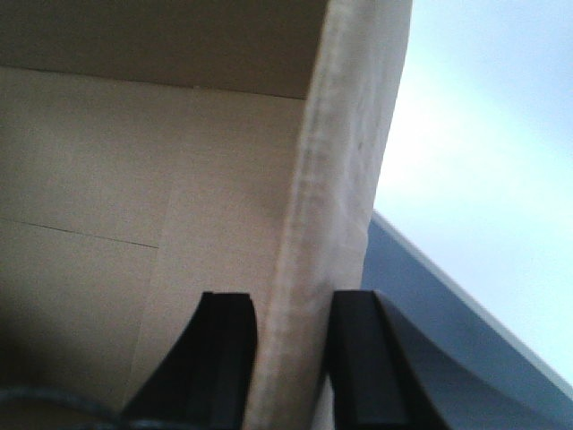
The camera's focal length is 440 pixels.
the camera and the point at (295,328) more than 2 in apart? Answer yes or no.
Yes
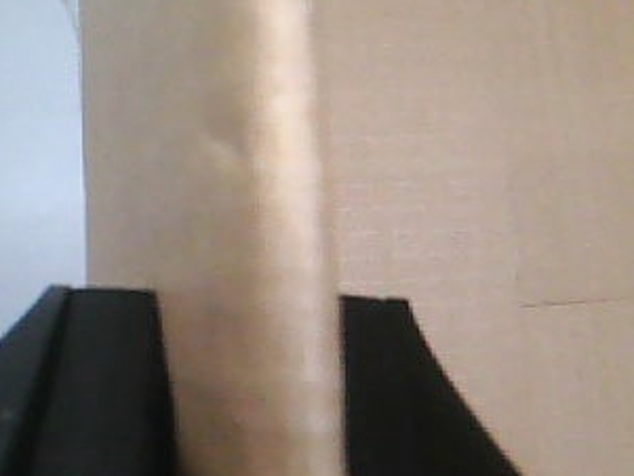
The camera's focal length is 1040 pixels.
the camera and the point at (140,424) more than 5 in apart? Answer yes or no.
No
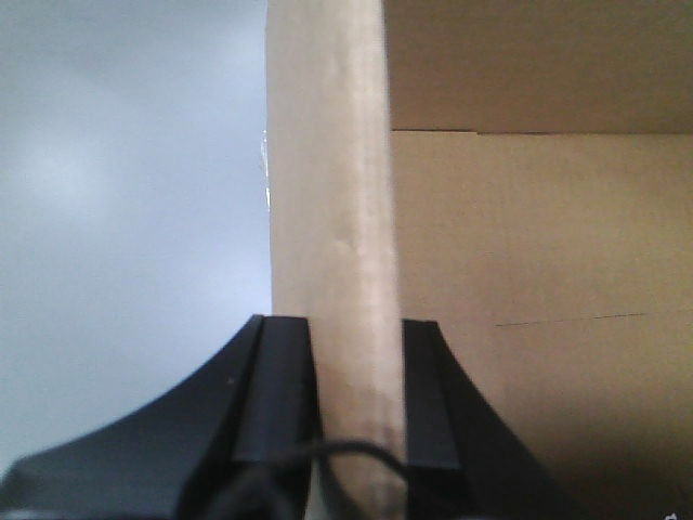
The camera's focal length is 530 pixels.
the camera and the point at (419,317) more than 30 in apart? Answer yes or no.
No
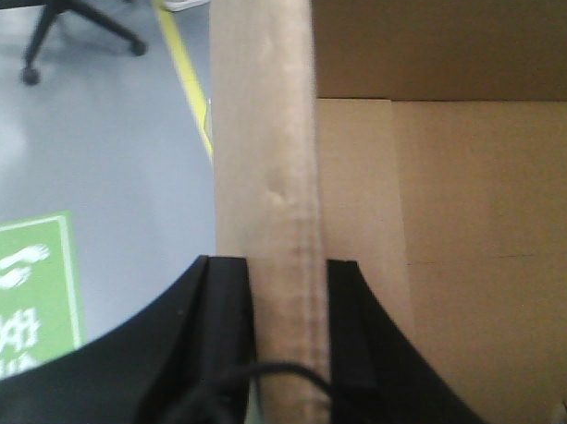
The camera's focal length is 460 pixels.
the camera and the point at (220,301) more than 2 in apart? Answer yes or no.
Yes
